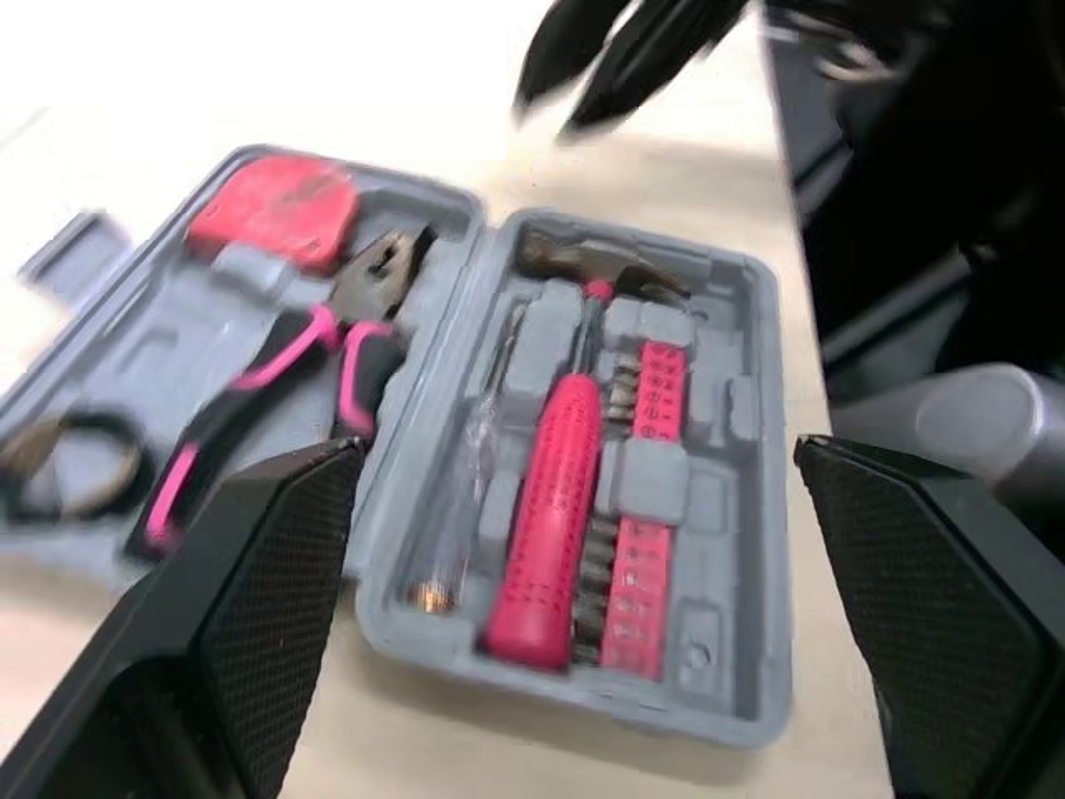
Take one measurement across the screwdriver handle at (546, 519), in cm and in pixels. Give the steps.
Physical size ~ 2.1 cm
Edges: (517, 515), (585, 525)
Size in the image = sqrt((585 - 517)**2 + (525 - 515)**2) = 69 px
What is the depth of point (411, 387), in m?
0.22
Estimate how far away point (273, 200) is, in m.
0.27
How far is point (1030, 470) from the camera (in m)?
0.33
